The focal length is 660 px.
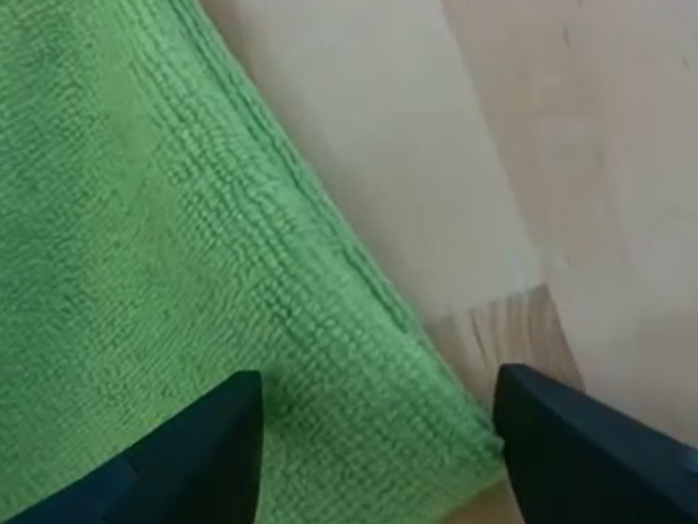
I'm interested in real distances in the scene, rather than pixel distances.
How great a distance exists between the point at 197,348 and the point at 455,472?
52 millimetres

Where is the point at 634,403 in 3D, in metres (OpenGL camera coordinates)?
(0.043, -0.021, -0.101)

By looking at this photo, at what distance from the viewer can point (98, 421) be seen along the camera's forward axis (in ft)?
0.429

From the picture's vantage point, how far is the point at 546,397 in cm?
9.2

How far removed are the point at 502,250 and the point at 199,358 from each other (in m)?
0.058

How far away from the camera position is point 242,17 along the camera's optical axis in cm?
15.0

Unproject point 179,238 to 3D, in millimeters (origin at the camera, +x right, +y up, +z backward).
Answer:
(-33, 4, -125)

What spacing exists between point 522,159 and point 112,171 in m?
0.081

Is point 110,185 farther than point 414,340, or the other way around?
point 110,185

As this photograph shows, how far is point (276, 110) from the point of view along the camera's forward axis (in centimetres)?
14.1

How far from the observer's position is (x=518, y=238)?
0.113m

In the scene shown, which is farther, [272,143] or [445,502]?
[272,143]

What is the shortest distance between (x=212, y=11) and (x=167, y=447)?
114mm

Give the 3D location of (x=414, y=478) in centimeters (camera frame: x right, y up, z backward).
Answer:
(1.1, -3.5, -10.6)

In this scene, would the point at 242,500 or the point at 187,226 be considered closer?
the point at 242,500

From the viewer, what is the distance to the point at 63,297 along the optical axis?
0.443ft

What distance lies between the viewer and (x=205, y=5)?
156mm

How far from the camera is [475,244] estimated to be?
4.57 inches

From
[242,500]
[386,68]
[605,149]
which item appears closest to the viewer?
[242,500]

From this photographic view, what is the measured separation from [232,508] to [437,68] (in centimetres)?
8.7

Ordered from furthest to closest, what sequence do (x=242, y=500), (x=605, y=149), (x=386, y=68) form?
(x=386, y=68) > (x=605, y=149) > (x=242, y=500)

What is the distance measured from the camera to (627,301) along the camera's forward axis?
0.341 ft

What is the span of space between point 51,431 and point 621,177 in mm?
118
